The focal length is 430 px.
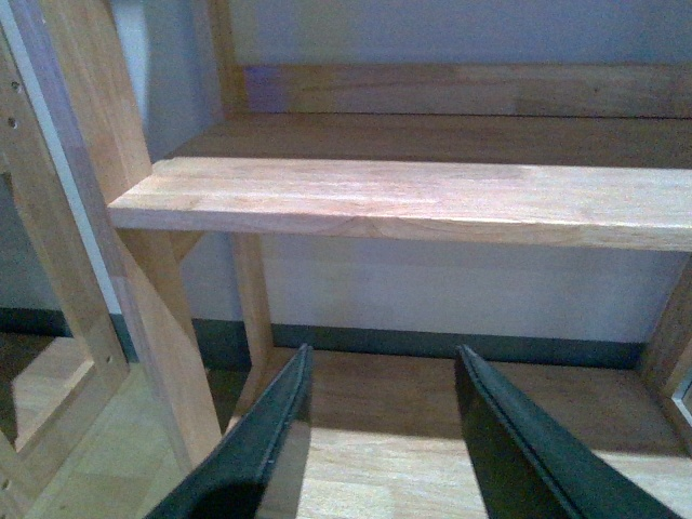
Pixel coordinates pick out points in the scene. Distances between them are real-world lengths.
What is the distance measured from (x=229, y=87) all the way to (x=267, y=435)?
1.725ft

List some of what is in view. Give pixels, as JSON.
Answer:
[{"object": "low wooden board", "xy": [433, 422]}]

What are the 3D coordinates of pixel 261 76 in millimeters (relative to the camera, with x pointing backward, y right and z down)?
(-522, -104, -230)

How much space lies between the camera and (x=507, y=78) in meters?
0.489

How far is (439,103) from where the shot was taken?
1.678 feet

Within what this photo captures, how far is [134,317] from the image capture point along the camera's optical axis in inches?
14.03

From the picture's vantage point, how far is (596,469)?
0.205ft

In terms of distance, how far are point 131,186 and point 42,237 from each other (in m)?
0.415

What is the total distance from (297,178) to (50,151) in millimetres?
490

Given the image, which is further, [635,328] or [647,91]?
[635,328]

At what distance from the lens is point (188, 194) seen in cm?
31.6

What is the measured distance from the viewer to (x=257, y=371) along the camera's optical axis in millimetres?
722

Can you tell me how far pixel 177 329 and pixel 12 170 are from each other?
381 millimetres

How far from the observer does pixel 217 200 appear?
0.306m

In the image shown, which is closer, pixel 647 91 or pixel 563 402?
pixel 647 91

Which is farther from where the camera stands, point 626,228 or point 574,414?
point 574,414

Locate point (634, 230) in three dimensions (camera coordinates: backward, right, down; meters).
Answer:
(-0.266, 0.180, -0.021)

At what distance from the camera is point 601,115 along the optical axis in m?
0.493
